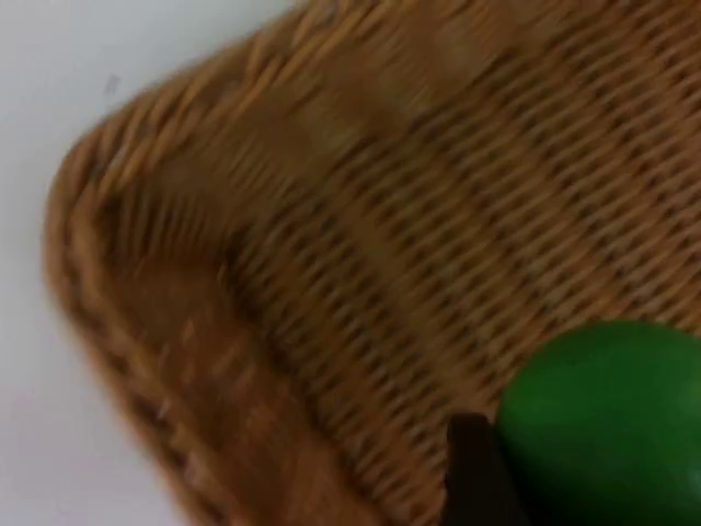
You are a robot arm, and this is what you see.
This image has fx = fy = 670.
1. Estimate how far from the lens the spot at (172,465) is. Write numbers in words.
Six inches
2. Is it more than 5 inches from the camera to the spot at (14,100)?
Yep
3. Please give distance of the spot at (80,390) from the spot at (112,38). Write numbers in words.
Five inches
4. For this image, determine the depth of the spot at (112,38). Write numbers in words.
Nine inches
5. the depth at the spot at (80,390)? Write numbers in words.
Nine inches
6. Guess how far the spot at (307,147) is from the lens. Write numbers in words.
Eight inches
